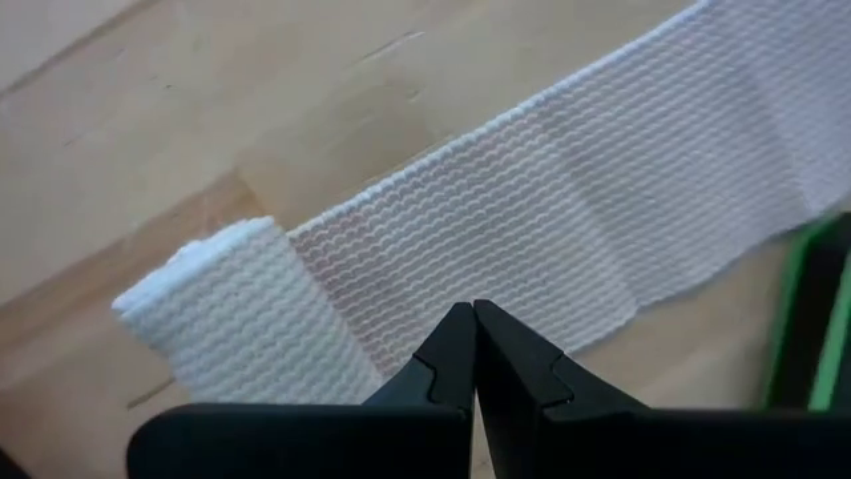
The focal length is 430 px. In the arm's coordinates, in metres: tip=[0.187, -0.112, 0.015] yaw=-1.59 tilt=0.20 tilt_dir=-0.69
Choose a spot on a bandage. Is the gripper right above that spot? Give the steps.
Bandage: pixel (438, 248)
Where the gripper would land: (453, 292)
Offset right in the picture ≈ -0.005 m
Offset up in the picture ≈ 0.014 m
Picture right, in the arm's axes = (cos(yaw), sin(yaw)) = (cos(-1.59), sin(-1.59)) = (-0.019, -1.000)
Picture up, in the arm's axes = (-sin(yaw), cos(yaw)) = (1.000, -0.019)
Move = offset right * picture right + offset up * picture up = -0.005 * (-0.019, -1.000) + 0.014 * (1.000, -0.019) = (0.014, 0.005) m
Goal = tip + move = (0.187, -0.112) + (0.014, 0.005) = (0.201, -0.107) m
Length of the move = sqrt(0.014^2 + 0.005^2) = 0.015 m
Lined up (within 0.02 m)? 0.015 < 0.02, so yes
